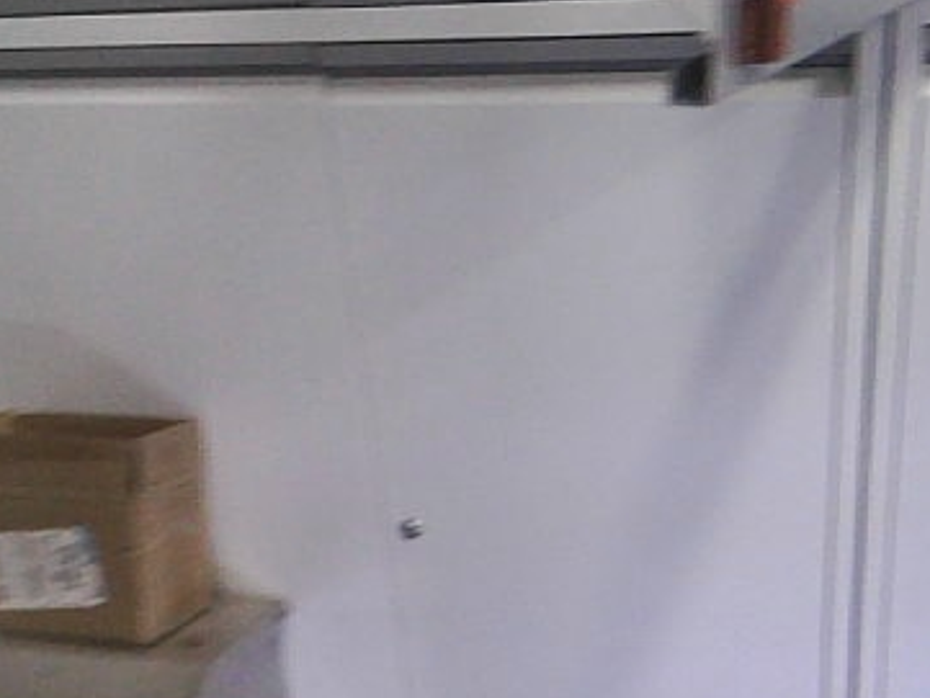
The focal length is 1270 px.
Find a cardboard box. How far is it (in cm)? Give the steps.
Pixel: (88, 544)
Opposite edges: (79, 415), (79, 637)
Apparent span = 637 - 415 = 222 px
True span ≈ 24.2 cm
Distance = focal length · true span / apparent span = 1270 · 24.2 / 222 = 138.4 cm
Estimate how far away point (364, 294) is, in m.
1.199
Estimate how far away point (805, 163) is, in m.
0.987
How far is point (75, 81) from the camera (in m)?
1.217
